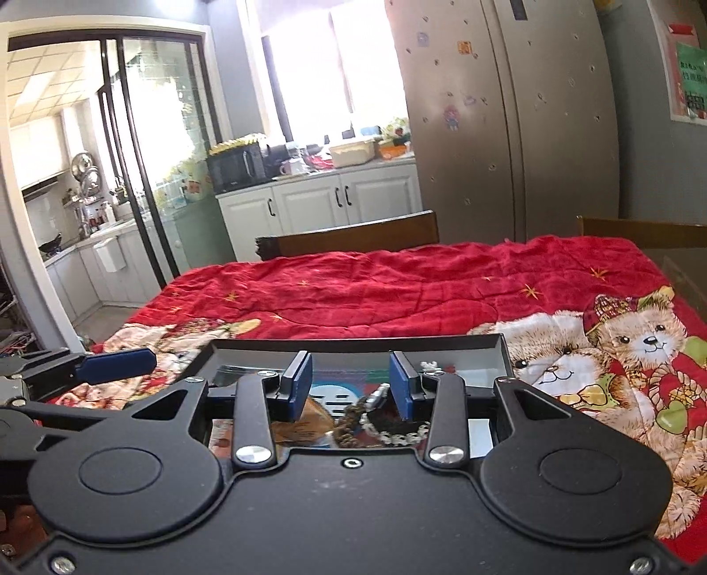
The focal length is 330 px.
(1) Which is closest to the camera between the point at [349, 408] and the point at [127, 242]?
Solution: point at [349, 408]
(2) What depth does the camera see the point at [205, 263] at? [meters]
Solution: 2.16
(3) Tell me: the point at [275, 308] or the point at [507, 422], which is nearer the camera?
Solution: point at [507, 422]
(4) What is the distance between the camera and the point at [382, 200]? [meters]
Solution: 1.76
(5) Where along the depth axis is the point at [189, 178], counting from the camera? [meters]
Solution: 2.02
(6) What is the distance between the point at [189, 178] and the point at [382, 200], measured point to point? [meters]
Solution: 1.35
